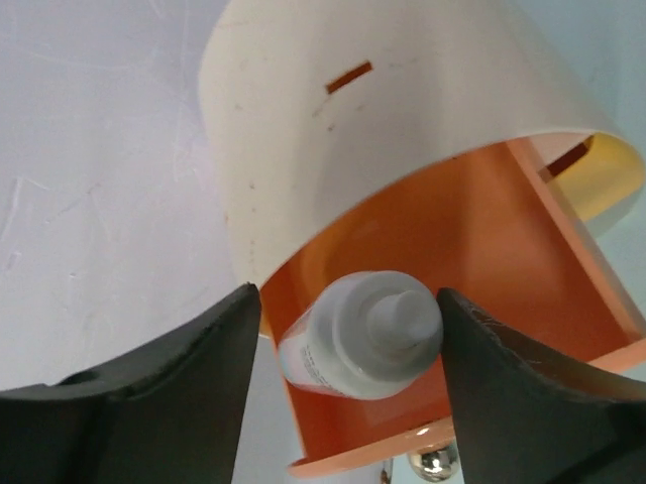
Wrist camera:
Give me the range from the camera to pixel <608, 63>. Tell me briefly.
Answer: Around 31.6 centimeters.
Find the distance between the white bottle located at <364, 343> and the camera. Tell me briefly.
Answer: I'd estimate 12.4 centimeters.
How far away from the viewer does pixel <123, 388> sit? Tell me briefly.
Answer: Estimated at 6.8 centimeters.
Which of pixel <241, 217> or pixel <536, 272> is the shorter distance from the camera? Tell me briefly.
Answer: It looks like pixel <536, 272> is nearer.
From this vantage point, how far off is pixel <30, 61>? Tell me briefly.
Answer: 27.5 centimeters from the camera.
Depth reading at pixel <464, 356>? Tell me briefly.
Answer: About 11.6 centimeters from the camera.
